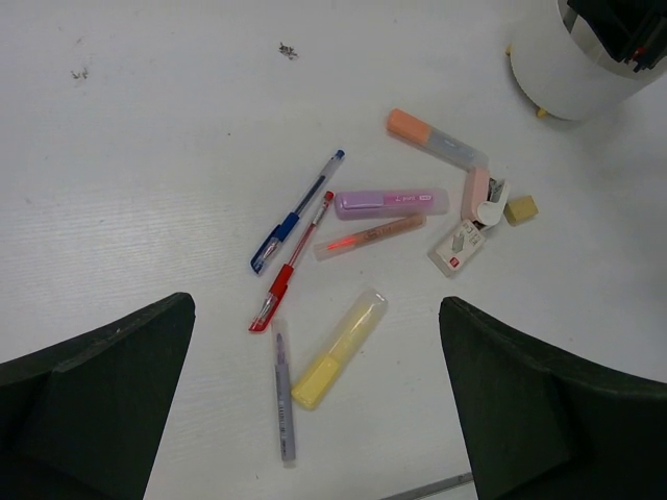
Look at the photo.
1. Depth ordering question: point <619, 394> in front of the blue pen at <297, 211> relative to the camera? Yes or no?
Yes.
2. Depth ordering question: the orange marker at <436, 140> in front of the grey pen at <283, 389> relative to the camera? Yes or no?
No.
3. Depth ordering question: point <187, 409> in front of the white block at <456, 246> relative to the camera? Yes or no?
Yes.
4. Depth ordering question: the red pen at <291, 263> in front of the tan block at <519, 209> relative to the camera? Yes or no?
Yes.
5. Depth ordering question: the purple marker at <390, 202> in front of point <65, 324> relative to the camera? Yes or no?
No.
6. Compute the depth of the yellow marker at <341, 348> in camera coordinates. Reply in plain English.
35.0cm from the camera.
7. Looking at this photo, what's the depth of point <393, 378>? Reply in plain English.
Estimated at 36.4cm.
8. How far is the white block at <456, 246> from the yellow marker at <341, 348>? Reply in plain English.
roughly 15.1cm
